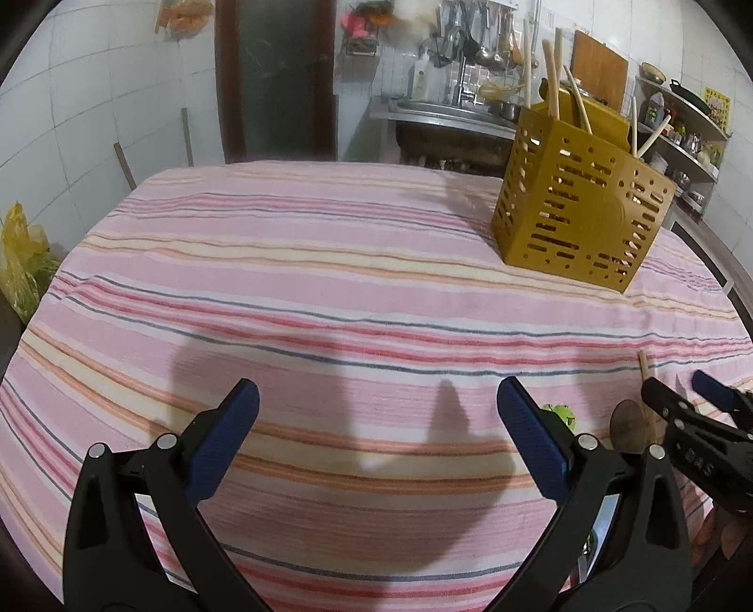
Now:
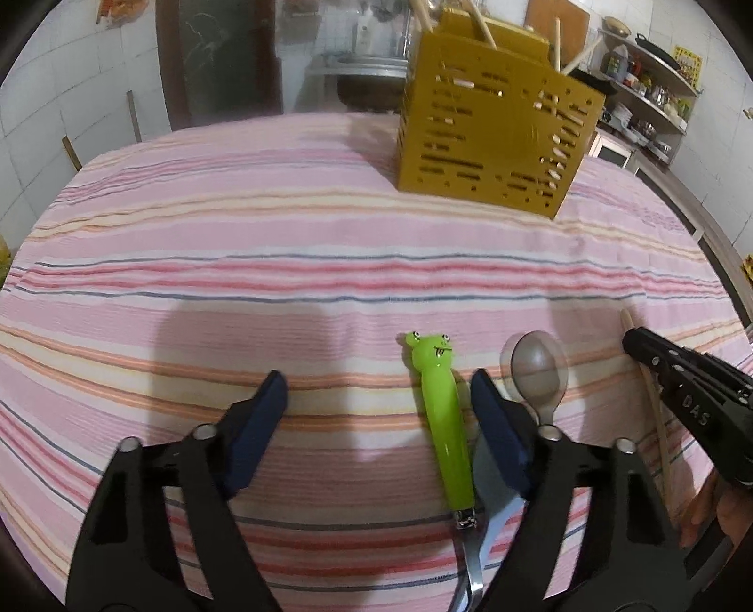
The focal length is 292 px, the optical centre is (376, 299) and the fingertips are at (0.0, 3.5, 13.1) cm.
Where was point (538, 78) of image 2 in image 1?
[632, 170]
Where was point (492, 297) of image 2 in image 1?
[592, 371]
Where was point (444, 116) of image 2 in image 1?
[556, 201]
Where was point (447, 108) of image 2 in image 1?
[560, 194]
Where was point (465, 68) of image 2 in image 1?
[580, 159]
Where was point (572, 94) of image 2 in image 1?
[654, 184]
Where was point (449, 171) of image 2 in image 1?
[551, 249]
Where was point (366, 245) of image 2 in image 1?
[493, 321]
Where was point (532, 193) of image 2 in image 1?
[611, 271]
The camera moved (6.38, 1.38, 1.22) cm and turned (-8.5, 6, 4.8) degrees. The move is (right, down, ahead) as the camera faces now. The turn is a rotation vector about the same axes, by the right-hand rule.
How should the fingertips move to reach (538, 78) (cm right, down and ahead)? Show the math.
In image 1: (632, 170)
Lens distortion: too large to triangulate
Depth by eye ≈ 13.3 cm
Right of the camera ≈ 11.2 cm
Down from the camera ≈ -15.2 cm
Offset = (right, down, depth) - fingertips = (11.2, -15.2, 13.3) - (0.0, 3.5, 13.1) = (11.2, -18.7, 0.2) cm
If I closed now, would that point be between the fingertips? no
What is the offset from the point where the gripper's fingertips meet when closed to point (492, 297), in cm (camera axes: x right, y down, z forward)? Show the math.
In image 1: (592, 371)
Lens distortion: too large to triangulate
Depth by eye ≈ 15.7 cm
Right of the camera ≈ 6.6 cm
Down from the camera ≈ -0.1 cm
Offset = (right, down, depth) - fingertips = (6.6, -0.1, 15.7) - (0.0, 3.5, 13.1) = (6.6, -3.6, 2.6) cm
If I closed now, would that point be between the fingertips? no
